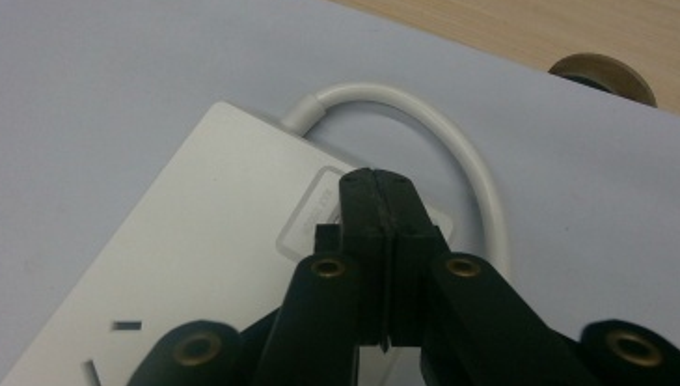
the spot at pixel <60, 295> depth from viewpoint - 13.4 cm.
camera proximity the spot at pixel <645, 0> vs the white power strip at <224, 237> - The white power strip at <224, 237>.
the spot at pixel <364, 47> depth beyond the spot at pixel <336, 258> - 9.0 cm.
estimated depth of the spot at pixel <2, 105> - 15.8 cm.
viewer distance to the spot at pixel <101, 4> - 17.4 cm.
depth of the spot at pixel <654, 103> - 17.8 cm.
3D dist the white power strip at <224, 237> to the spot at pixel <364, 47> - 9.7 cm.
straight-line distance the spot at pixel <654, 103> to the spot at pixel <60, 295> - 24.8 cm.
